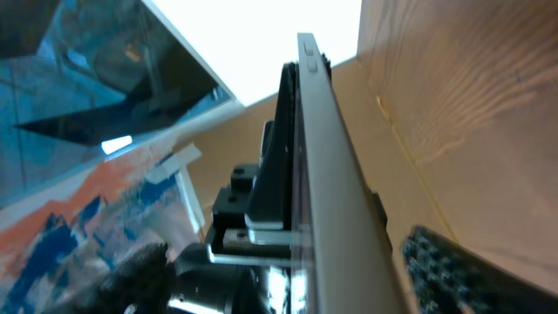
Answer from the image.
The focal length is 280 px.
Q: Figure out whether the spot at pixel <449, 60> or the spot at pixel <186, 41> is nearer the camera.
A: I'd say the spot at pixel <449, 60>.
Q: how far is it the spot at pixel <155, 153> to the spot at pixel <175, 81>
(Unit: centimetres)
A: That's roughly 26.4 centimetres.
Q: How far back from the lens is the spot at pixel <175, 81>? (Unit: centimetres)
A: Its depth is about 66.2 centimetres.
Q: What's the camera's distance to the spot at pixel <155, 153>? (Unit: centimetres)
A: The spot at pixel <155, 153> sits about 82.6 centimetres away.
Q: Say whether the spot at pixel <79, 244> sits closer to the lens than the spot at pixel <527, 272> does. True or false?
A: false
Q: Is the gap between the camera and the spot at pixel <147, 242> smaller than 200 centimetres? True or false?
A: true
